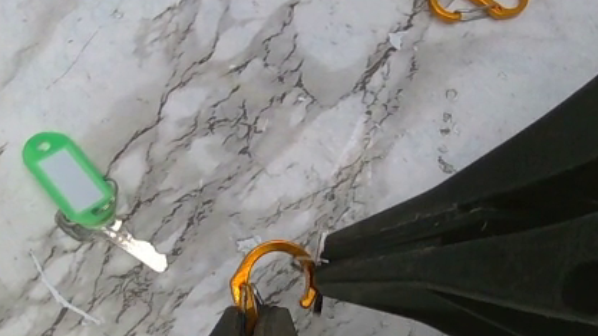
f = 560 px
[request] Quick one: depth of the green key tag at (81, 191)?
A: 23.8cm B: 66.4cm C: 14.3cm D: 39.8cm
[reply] A
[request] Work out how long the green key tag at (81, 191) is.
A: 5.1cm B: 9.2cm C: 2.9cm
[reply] A
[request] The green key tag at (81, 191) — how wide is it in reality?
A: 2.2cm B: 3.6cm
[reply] A
